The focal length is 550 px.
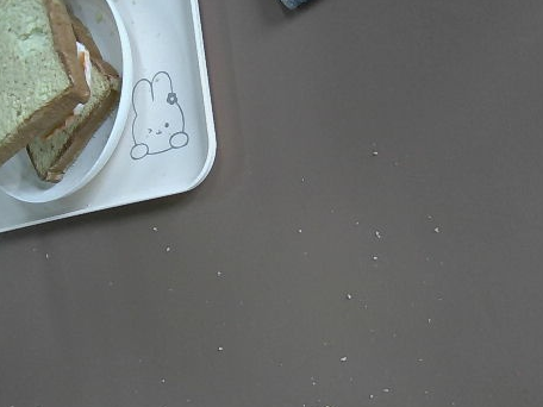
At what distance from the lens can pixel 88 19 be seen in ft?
1.549

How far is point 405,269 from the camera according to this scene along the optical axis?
0.335 metres

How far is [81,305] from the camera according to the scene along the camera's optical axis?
1.563 ft

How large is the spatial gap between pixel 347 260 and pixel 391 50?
5.26 inches

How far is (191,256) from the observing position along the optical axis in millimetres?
417

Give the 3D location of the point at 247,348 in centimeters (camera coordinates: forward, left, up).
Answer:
(39.1, 1.7, -10.3)

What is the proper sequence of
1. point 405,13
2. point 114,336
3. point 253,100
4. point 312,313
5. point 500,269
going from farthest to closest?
point 114,336 → point 253,100 → point 312,313 → point 405,13 → point 500,269

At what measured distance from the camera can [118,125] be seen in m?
0.425

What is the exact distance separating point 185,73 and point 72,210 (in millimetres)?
161

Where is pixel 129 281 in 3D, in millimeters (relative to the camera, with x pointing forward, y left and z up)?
(448, 116, -64)

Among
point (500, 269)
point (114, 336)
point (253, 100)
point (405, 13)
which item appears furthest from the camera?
point (114, 336)

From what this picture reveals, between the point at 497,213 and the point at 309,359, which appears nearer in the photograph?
the point at 497,213

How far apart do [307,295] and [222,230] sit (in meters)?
0.082

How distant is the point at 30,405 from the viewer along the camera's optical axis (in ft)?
1.673

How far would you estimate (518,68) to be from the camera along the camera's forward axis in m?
0.304

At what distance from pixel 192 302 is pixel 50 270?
0.163 meters

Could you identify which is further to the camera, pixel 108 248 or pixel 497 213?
pixel 108 248

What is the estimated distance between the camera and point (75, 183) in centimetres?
47.8

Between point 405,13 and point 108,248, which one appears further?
point 108,248

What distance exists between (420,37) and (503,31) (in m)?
0.046

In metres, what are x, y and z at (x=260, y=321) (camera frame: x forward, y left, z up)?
(0.386, 0.008, -0.083)

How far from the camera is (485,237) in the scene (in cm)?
31.2

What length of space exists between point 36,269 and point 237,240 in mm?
226
